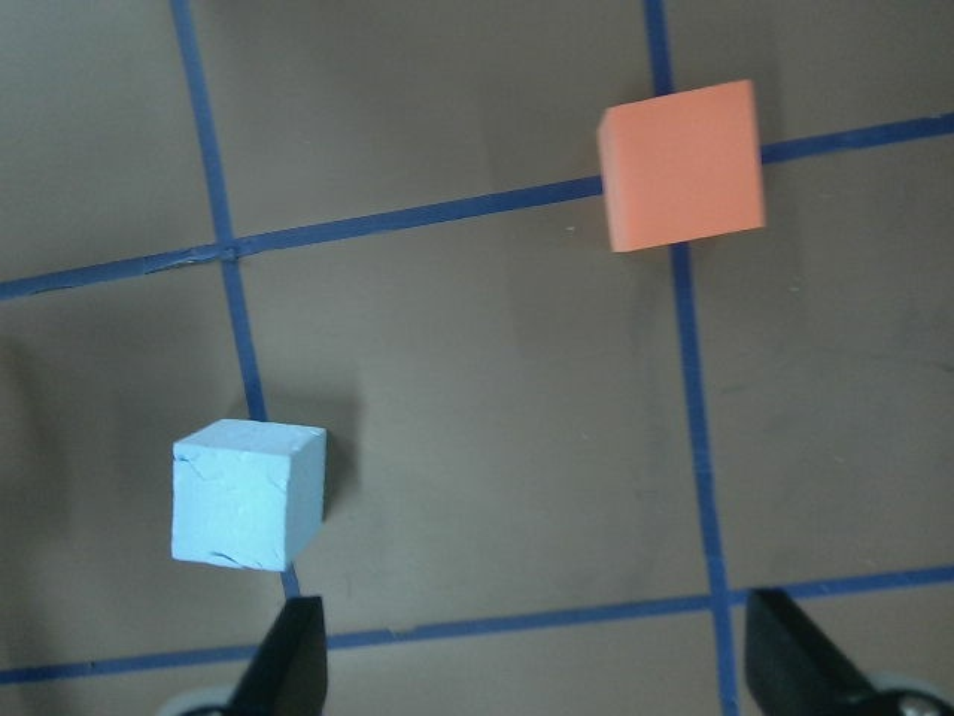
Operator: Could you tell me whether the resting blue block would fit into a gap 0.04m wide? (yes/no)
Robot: no
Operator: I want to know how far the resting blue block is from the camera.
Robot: Around 0.34m.
